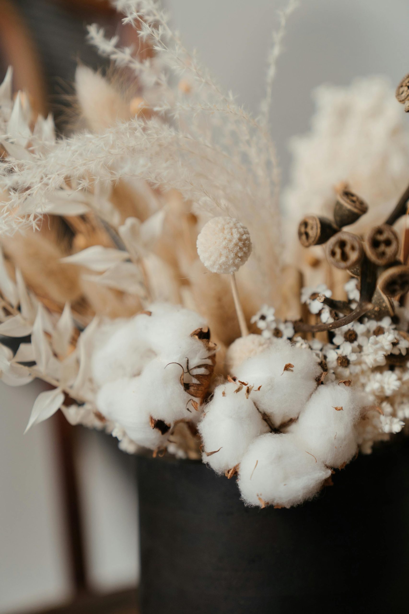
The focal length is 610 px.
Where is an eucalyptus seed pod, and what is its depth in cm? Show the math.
Location: (315, 230)
Edges: (298, 235), (336, 226)
Span in pixels = √((336 − 298)² + (235 − 226)²) = 39 px
Actual span ≈ 1.9 cm
Distance = focal length × actual span ÷ span in pixels = 610 × 1.9 ÷ 39 = 29.7 cm
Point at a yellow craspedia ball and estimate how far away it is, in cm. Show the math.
Location: (223, 245)
Edges: (220, 272), (228, 217)
Span in pixels = √((228 − 220)² + (272 − 217)²) = 56 px
Actual span ≈ 2.5 cm
Distance = focal length × actual span ÷ span in pixels = 610 × 2.5 ÷ 56 = 27.2 cm
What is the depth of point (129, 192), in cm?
39.3
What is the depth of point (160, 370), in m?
0.276
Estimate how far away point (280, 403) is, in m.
0.270
